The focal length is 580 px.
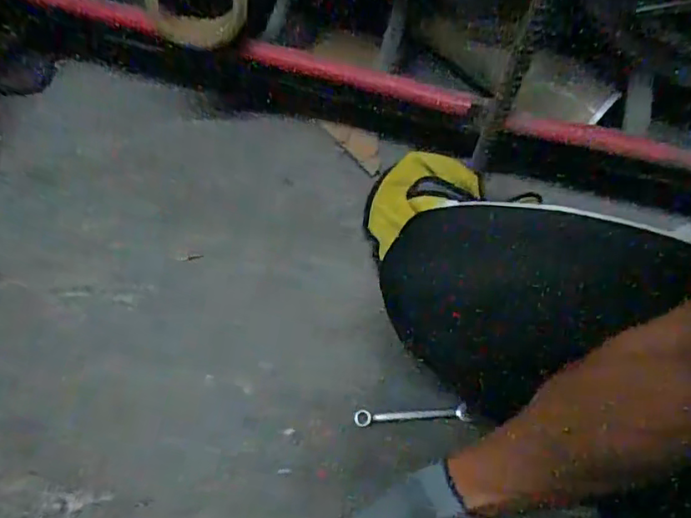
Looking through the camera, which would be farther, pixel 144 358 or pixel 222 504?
pixel 144 358

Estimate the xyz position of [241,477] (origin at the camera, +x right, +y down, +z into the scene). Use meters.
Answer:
(-0.115, 0.241, 0.624)

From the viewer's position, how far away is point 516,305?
0.440 m

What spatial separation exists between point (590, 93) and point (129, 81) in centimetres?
57.0

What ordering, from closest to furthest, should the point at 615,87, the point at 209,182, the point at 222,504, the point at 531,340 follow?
the point at 531,340 → the point at 222,504 → the point at 615,87 → the point at 209,182

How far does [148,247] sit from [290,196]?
0.615 ft

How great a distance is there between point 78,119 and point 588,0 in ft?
1.982

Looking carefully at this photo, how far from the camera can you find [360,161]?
2.481ft

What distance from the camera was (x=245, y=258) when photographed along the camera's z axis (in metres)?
0.727

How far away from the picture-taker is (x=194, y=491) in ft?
2.036

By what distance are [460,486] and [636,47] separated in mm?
503

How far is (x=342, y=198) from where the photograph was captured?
0.750 m

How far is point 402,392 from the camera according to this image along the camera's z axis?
65.4cm

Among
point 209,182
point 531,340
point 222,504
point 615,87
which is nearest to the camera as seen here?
point 531,340

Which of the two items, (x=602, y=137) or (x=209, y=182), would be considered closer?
(x=602, y=137)

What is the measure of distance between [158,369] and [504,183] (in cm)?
47.3

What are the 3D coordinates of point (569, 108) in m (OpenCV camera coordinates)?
(0.275, -0.184, 0.715)

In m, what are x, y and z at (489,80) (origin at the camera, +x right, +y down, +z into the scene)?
(0.174, -0.214, 0.709)

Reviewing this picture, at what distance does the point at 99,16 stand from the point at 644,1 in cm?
57.9

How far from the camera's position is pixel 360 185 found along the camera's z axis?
75.0cm

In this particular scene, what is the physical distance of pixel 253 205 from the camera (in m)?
0.748

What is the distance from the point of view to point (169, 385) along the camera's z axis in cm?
66.8
